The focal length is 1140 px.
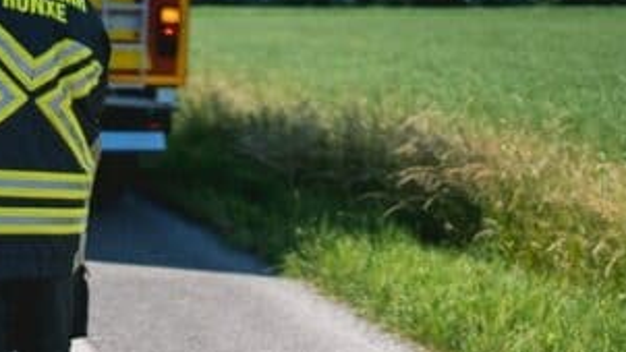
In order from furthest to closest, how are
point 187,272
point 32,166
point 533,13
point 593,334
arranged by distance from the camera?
point 533,13 → point 187,272 → point 593,334 → point 32,166

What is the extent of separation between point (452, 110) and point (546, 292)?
7.45m

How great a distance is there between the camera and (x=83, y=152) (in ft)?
10.2

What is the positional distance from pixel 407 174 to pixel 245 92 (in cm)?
745

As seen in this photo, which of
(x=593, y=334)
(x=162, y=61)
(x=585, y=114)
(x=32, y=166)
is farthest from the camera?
(x=585, y=114)

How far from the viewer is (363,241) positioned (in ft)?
24.5

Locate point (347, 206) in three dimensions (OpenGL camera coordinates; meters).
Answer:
(0.26, -0.23, -8.82)

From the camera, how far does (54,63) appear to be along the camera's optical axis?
297 centimetres

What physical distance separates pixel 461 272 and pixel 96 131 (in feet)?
12.5

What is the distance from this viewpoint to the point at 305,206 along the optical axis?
8778 millimetres

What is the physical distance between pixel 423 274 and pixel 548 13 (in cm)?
6486

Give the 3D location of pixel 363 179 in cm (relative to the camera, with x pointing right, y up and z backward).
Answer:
(40, -2, -923)

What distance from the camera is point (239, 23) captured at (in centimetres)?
5272

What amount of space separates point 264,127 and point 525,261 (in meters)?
4.27

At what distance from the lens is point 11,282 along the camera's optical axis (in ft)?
9.64

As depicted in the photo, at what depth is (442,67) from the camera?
23.7 meters

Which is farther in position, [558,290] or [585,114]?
[585,114]

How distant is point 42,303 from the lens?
3.02 meters

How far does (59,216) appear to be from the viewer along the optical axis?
2.99 meters

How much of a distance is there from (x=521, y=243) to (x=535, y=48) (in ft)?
86.3

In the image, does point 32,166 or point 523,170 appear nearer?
point 32,166

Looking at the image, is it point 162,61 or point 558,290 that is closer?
point 558,290

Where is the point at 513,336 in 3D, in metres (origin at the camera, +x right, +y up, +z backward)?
(0.95, -0.77, -5.57)
